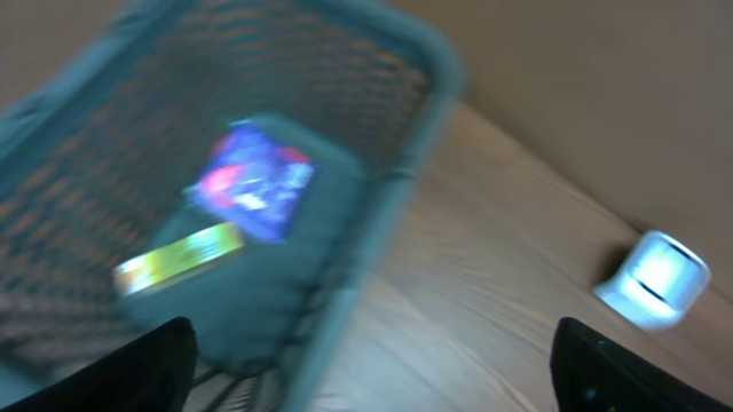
tool tip to the large grey plastic basket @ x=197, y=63, distance please
I need it in centimetres. Return JSON.
Answer: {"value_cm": 43.9}
